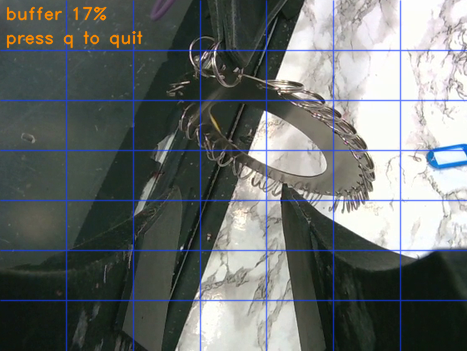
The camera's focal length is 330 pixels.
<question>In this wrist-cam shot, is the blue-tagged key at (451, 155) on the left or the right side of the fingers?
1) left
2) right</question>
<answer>2) right</answer>
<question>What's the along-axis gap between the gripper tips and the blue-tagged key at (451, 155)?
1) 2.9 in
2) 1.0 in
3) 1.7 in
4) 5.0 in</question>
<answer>4) 5.0 in</answer>
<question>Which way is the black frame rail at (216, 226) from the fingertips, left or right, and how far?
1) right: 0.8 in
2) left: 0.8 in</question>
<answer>2) left: 0.8 in</answer>
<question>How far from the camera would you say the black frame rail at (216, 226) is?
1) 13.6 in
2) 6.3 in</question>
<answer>1) 13.6 in</answer>
